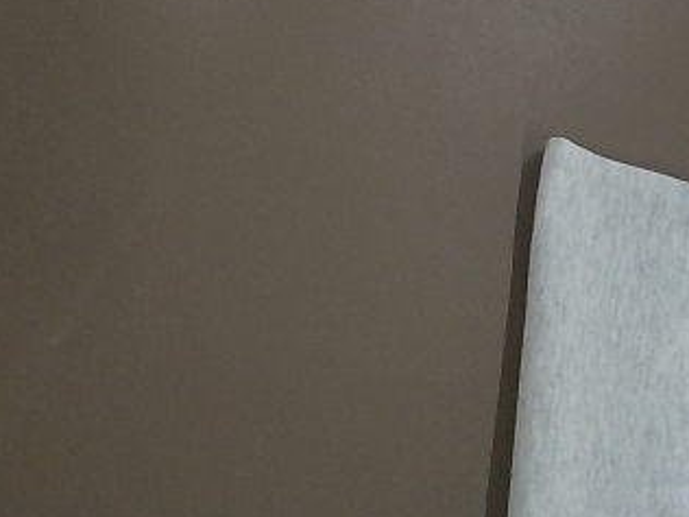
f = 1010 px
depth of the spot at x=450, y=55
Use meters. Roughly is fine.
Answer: ~0.36 meters
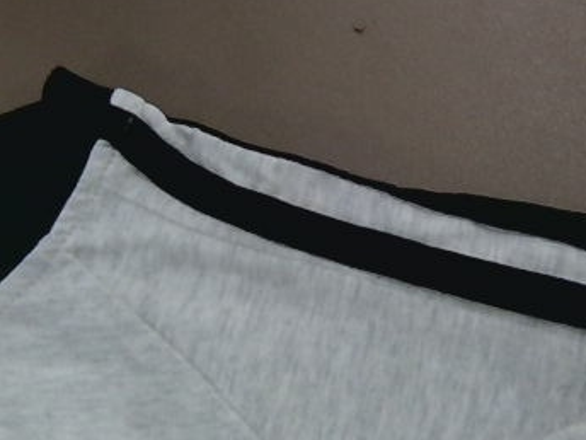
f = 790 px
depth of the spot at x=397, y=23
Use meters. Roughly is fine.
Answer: ~0.24 meters
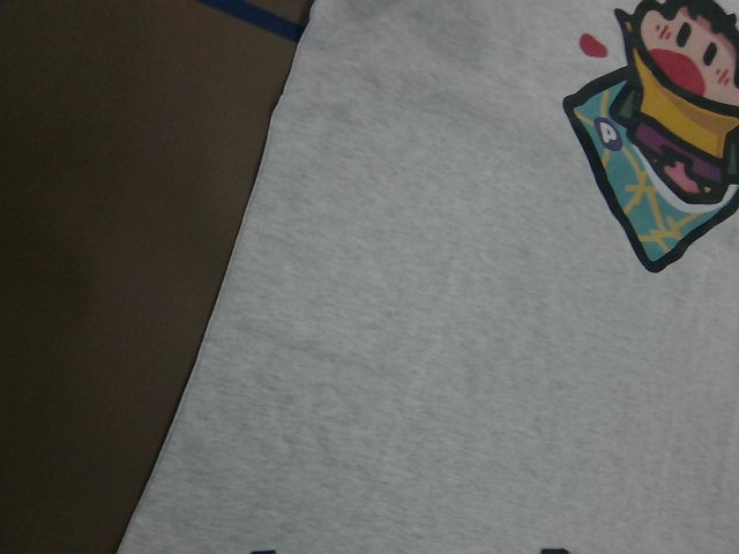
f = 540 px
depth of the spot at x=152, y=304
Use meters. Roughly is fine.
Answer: ~0.26 meters
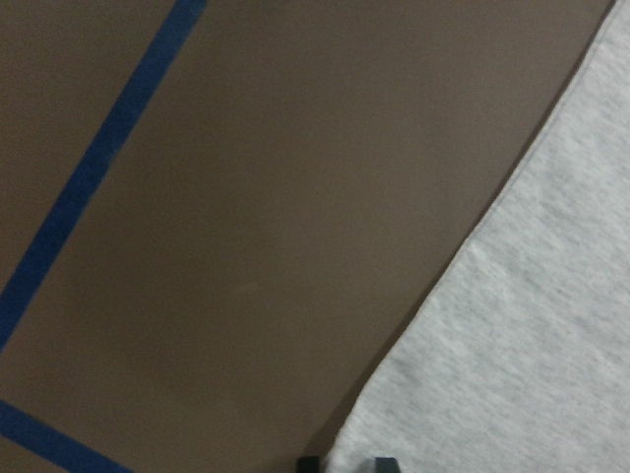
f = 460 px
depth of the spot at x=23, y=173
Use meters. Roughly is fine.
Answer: ~0.16 meters
